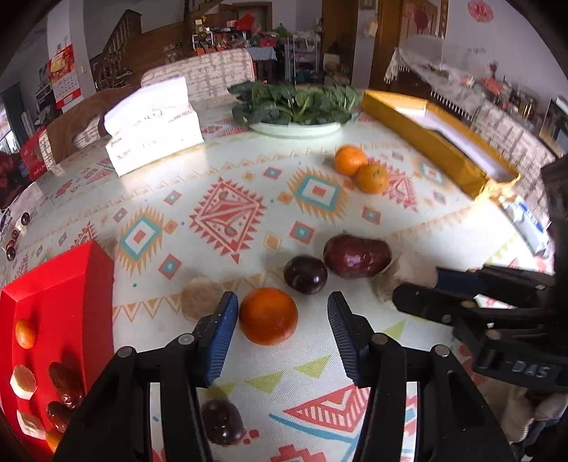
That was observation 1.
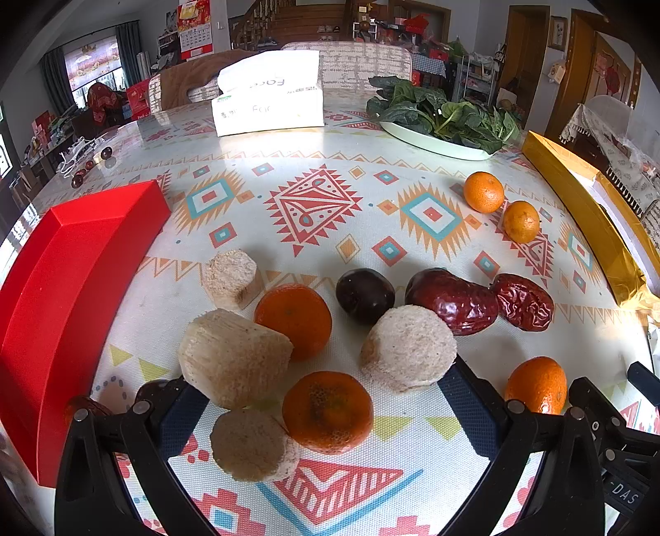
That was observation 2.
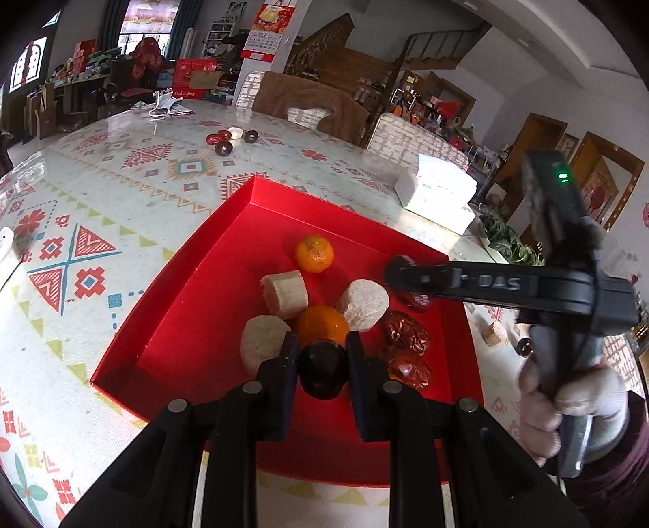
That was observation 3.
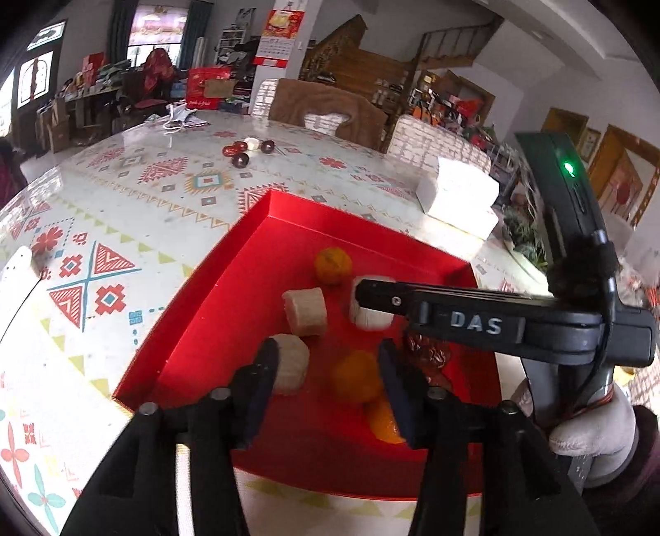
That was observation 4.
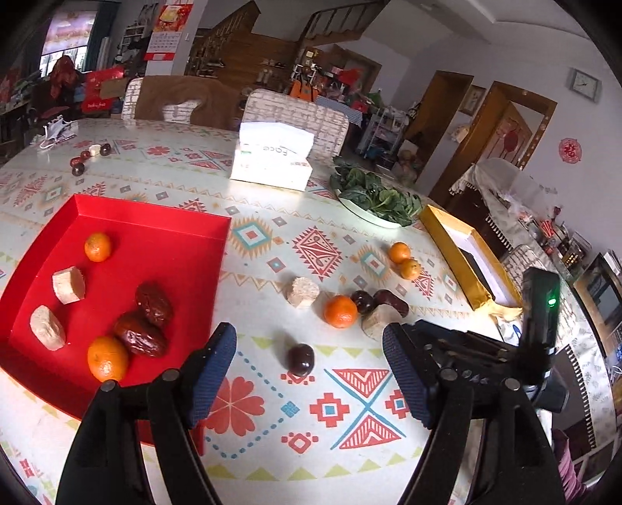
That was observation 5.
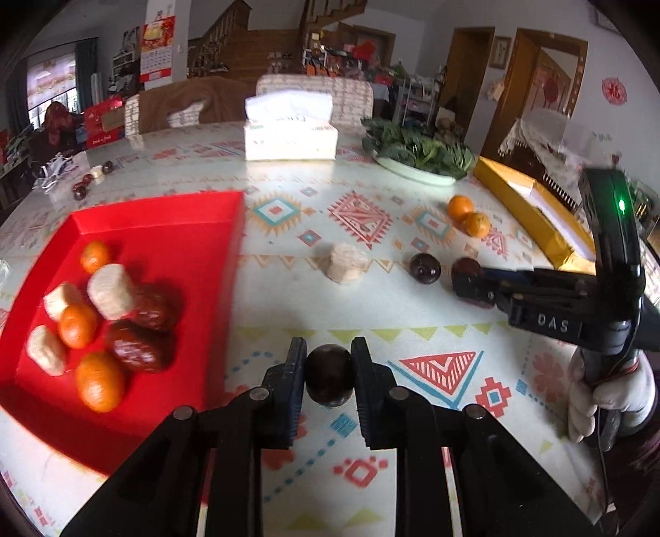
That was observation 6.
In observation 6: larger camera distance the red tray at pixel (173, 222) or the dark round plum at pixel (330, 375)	red tray
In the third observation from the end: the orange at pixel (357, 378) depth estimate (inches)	5.2
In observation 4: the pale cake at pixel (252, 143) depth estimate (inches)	15.6
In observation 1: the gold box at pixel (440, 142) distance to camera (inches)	9.2
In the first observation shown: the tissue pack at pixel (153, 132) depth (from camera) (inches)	8.9
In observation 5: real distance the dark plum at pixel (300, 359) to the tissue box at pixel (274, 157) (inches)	12.7
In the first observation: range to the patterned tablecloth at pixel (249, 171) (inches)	9.2
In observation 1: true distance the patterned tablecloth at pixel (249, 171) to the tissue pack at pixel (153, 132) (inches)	5.9
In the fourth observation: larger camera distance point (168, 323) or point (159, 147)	point (159, 147)
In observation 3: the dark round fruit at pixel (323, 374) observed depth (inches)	3.9
